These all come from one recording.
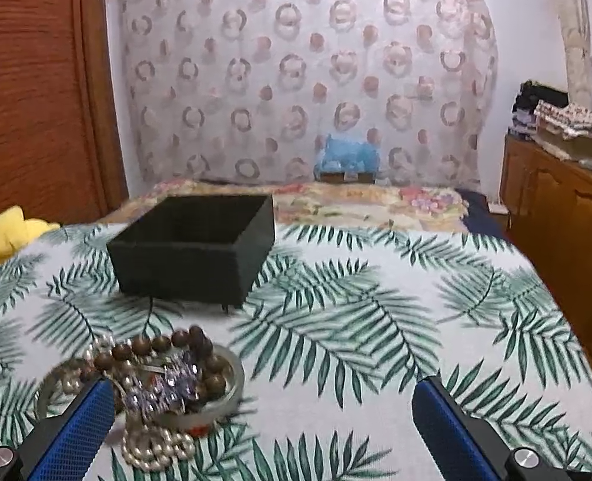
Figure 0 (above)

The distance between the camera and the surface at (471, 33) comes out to 170.7 cm.
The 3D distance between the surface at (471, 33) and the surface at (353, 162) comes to 112.8 cm.
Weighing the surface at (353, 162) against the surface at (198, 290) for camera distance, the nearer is the surface at (198, 290).
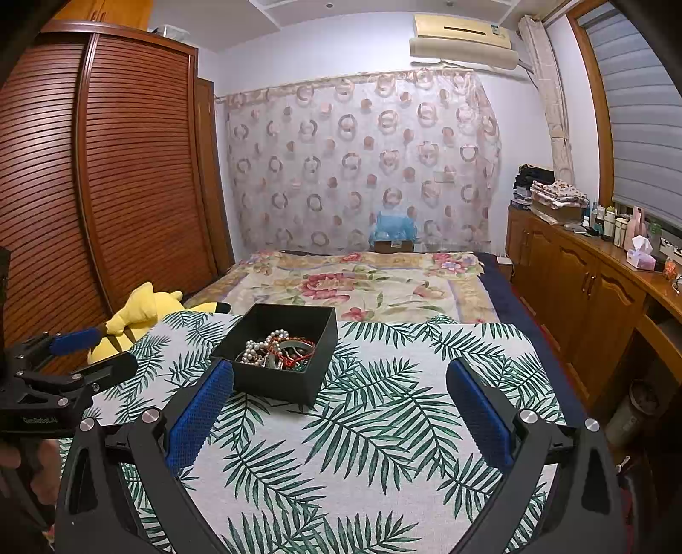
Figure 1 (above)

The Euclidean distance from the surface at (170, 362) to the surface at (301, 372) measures 26.4 cm.
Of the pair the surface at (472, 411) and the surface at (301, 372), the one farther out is the surface at (301, 372).
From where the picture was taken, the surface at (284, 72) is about 166.5 cm away.
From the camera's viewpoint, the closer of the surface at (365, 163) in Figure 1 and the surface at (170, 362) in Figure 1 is the surface at (170, 362) in Figure 1.
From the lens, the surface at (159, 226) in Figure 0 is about 38.8 cm away.
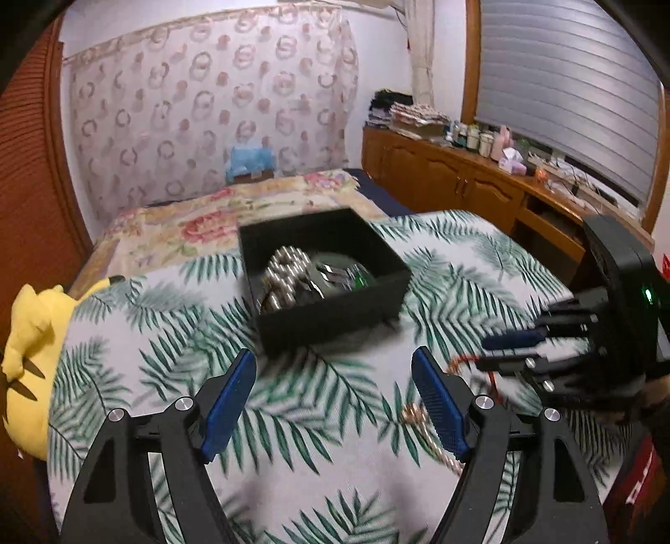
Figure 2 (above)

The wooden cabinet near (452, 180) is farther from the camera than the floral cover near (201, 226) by 36.4 cm.
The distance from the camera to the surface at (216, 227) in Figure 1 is 140.0 cm.
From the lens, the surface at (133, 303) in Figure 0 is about 31.3 cm away.
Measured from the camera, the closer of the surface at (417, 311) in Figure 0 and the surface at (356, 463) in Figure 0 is the surface at (356, 463) in Figure 0.
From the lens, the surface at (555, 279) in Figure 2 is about 29.6 cm away.
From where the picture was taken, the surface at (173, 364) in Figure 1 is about 35.0 cm away.
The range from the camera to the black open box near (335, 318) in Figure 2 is 20.0 cm.
